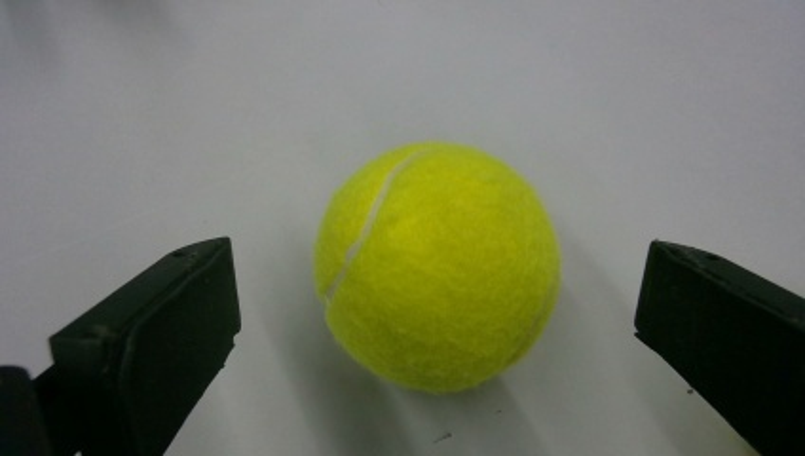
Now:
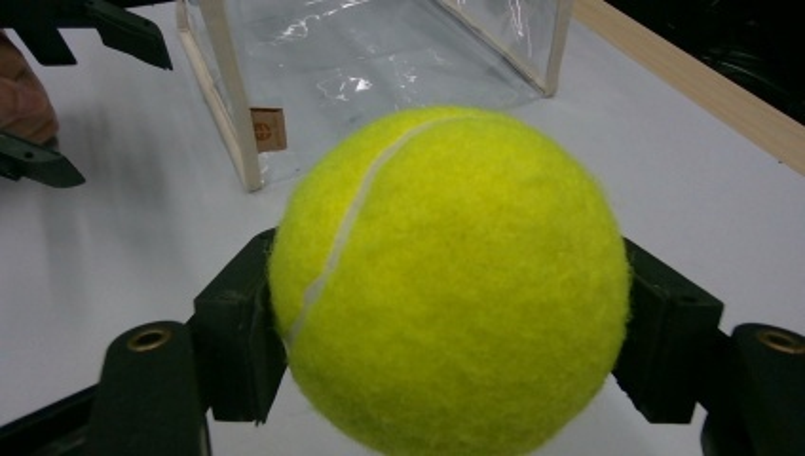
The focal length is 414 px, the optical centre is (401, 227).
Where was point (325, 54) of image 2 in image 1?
out of view
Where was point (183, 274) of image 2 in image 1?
[166, 26]
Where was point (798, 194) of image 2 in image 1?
out of view
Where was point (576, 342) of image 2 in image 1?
moved
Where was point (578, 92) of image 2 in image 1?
out of view
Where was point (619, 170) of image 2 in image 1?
out of view
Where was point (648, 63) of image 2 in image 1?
out of view
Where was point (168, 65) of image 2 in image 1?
out of view
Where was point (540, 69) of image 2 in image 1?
out of view
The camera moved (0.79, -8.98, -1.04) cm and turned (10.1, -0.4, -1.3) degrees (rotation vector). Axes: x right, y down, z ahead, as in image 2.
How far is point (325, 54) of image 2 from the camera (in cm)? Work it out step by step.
Match in image 1: out of view, so can't triangulate
Depth ≈ 36.0 cm
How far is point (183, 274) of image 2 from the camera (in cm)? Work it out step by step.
Match in image 1: (166, 26)
Lens distortion: small
Corrected for the turn = (166, 26) rotated by (-10.1, 0.4, 1.3) degrees = (189, 106)
Shift in y = 106 − 274 = -168 px
Pixels from centre = 106 − 227 = -121 px
Depth = (focal length × move down − pixels from centre × move ahead) / shift = (414 × (-8.98) − (-121) × (-1.04)) / (-168) = (-3717.72 − 125.84) / (-168) = -3843.56 / (-168) = 22.9 cm
